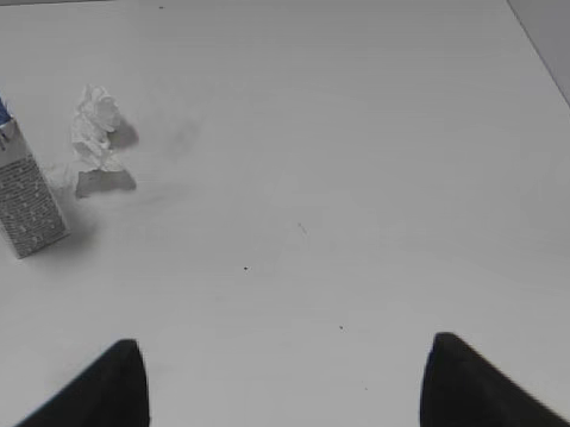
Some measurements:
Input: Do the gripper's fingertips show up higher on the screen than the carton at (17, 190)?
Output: no
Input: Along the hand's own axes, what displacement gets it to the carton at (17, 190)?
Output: 16.7 cm to the left; 3.9 cm down; 26.3 cm forward
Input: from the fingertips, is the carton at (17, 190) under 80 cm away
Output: yes
